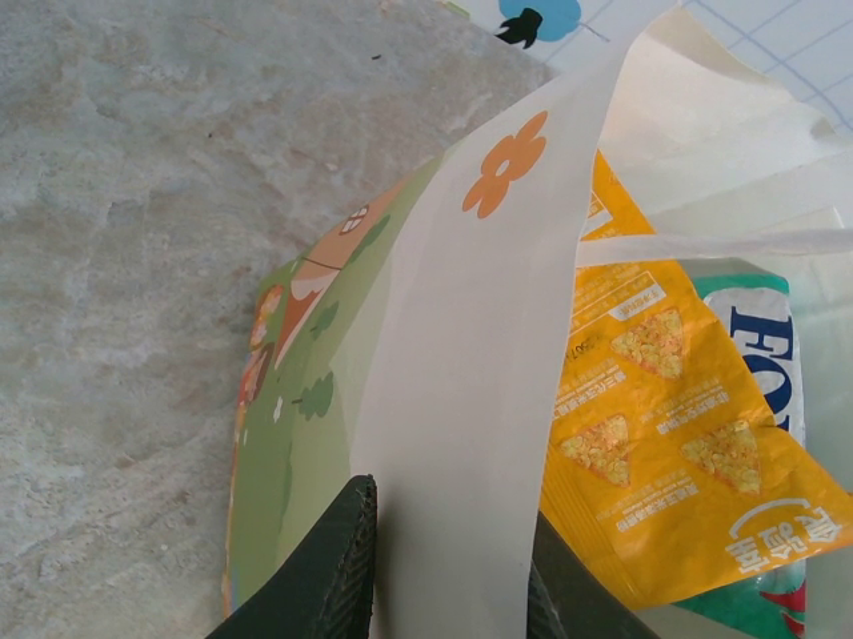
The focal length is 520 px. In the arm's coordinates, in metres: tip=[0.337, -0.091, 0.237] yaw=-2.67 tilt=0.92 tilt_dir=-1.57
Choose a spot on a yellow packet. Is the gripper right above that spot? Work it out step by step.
Yellow packet: at (676, 489)
Going straight down, the gripper lands at: (219, 492)
Offset right in the image ~ 0.089 m
Offset up in the image ~ 0.002 m
Image right, in the arm's axes = (cos(yaw), sin(yaw)) = (cos(-2.67), sin(-2.67)) = (-0.891, -0.454)
Image up, in the arm's axes = (-sin(yaw), cos(yaw)) = (0.454, -0.891)
Move = offset right * image right + offset up * image up = 0.089 * (-0.891, -0.454) + 0.002 * (0.454, -0.891) = (-0.078, -0.042) m
Goal = tip + move = (0.337, -0.091) + (-0.078, -0.042) = (0.259, -0.133) m
Distance to move = sqrt((-0.078)**2 + (-0.042)**2) = 0.089 m
Lined up (within 0.02 m)? 0.089 >= 0.02, so no
